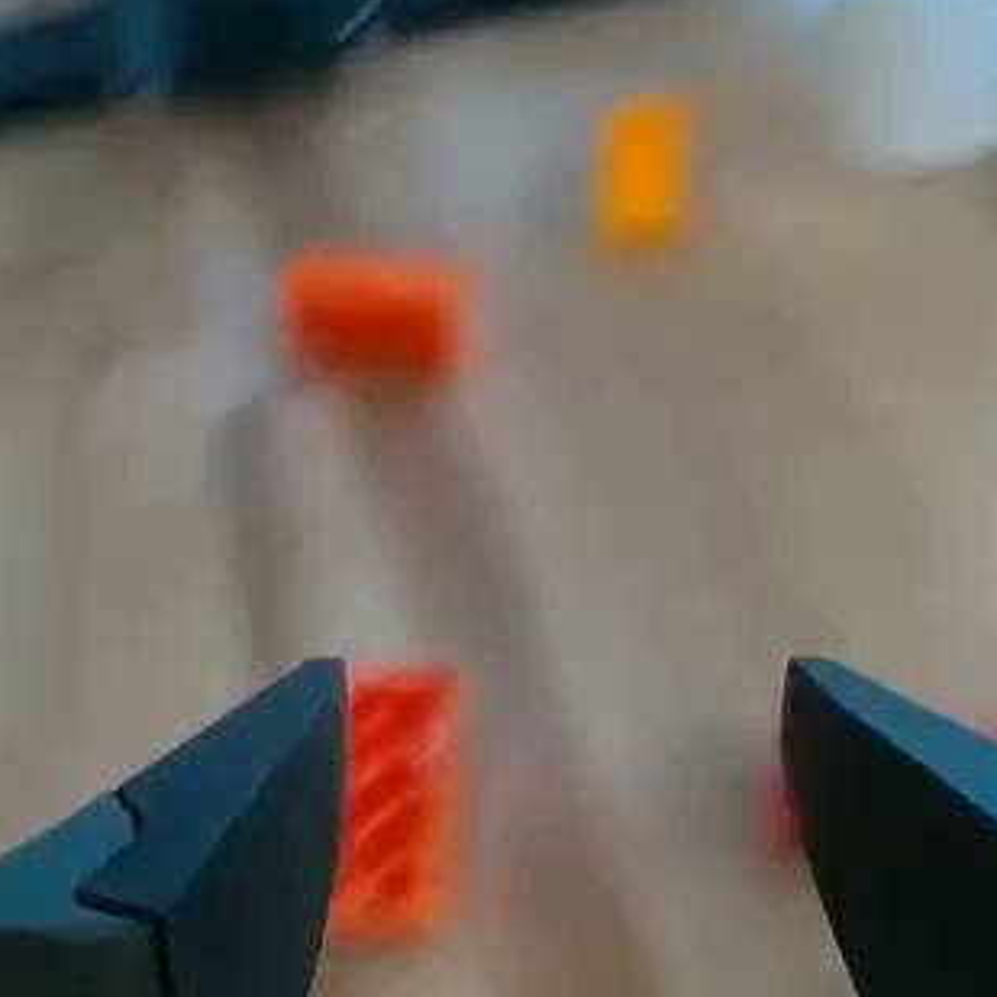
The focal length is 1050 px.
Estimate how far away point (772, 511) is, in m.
0.333
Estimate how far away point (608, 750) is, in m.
0.289
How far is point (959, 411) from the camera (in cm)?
35.1
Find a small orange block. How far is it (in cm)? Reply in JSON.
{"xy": [404, 808], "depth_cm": 26.1}
